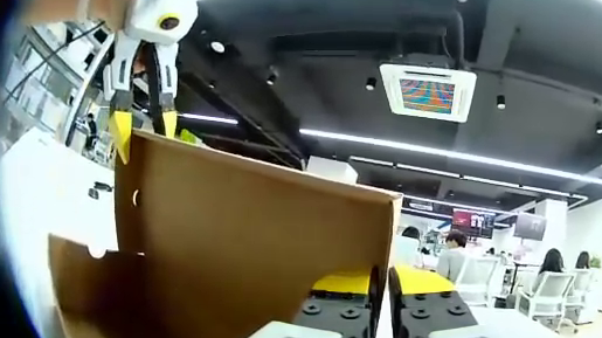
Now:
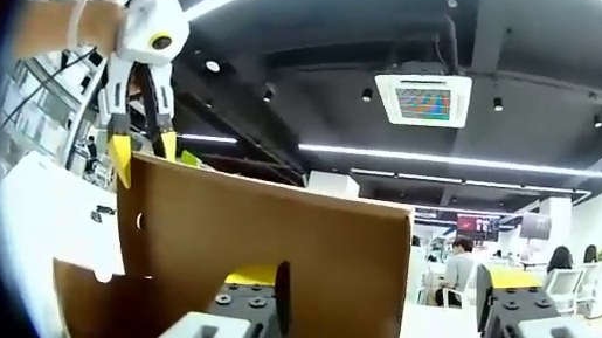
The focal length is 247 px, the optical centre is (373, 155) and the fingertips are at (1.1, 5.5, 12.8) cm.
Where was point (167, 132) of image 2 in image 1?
[169, 111]
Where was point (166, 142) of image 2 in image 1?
[167, 120]
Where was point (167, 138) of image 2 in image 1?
[168, 117]
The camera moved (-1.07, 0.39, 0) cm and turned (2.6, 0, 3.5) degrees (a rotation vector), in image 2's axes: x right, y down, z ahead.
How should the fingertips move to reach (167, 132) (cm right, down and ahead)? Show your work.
In image 1: (169, 111)
Lens distortion: too large to triangulate
Estimated depth: about 19.4 cm
Right of the camera: about -22.0 cm
Down from the camera: about -2.4 cm
Offset = (right, down, depth) - fingertips = (-22.0, -2.4, 19.4) - (1.1, 5.5, 12.8) = (-23.1, -7.9, 6.6) cm
Between the fingers? no
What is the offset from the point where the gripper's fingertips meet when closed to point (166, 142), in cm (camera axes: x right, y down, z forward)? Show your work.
In image 1: (167, 120)
Lens distortion: too large to triangulate
Estimated depth: about 18.9 cm
Right of the camera: about -21.6 cm
Down from the camera: about -1.4 cm
Offset = (right, down, depth) - fingertips = (-21.6, -1.4, 18.9) - (1.1, 5.5, 12.8) = (-22.7, -6.9, 6.1) cm
Between the fingers? no
